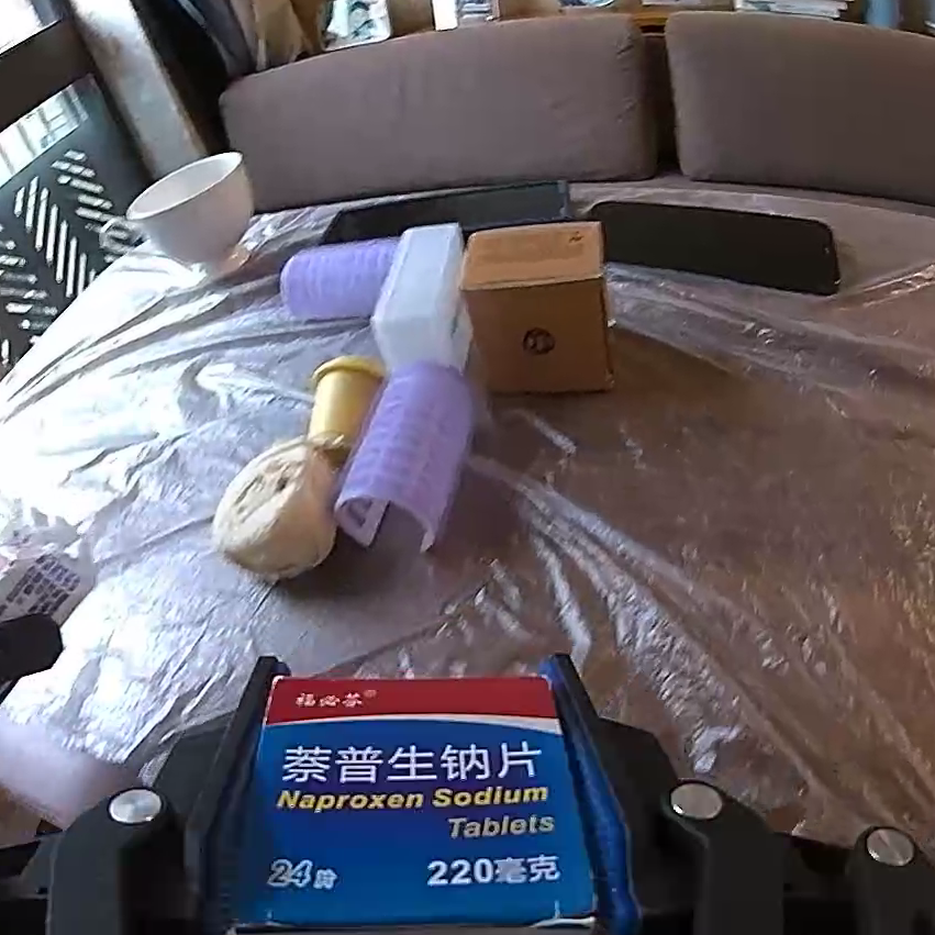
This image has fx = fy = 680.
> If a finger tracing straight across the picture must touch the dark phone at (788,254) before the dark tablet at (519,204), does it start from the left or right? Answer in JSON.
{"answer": "right"}
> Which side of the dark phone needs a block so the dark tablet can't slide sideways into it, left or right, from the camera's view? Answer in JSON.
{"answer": "left"}
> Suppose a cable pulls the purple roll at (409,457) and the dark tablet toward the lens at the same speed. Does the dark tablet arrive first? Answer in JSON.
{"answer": "no"}
